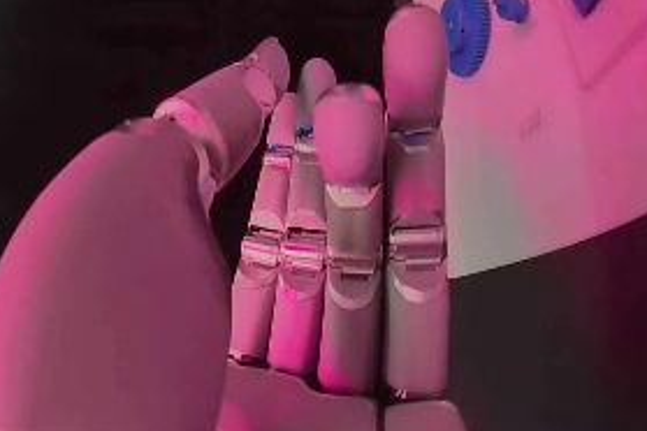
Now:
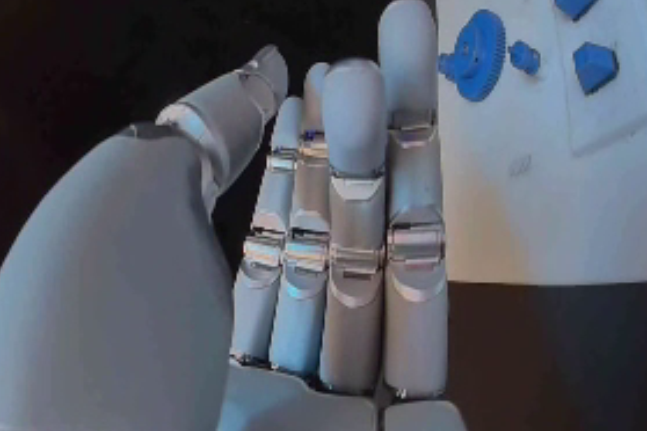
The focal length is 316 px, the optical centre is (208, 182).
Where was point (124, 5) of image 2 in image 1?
[108, 73]
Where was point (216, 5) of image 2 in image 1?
[198, 56]
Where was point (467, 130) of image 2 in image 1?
[466, 108]
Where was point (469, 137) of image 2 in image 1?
[468, 115]
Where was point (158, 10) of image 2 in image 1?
[142, 71]
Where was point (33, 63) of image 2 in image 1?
[25, 143]
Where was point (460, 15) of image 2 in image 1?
out of view
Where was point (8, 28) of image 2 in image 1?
out of view
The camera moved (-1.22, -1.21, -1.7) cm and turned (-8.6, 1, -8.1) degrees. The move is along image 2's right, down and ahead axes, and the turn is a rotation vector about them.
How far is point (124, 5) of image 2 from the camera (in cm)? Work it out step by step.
Same point in image 1: (108, 73)
Lens distortion: too large to triangulate
Depth ~ 72.3 cm
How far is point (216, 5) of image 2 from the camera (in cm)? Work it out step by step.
Same point in image 1: (198, 56)
Lens distortion: too large to triangulate
Depth ~ 65.9 cm
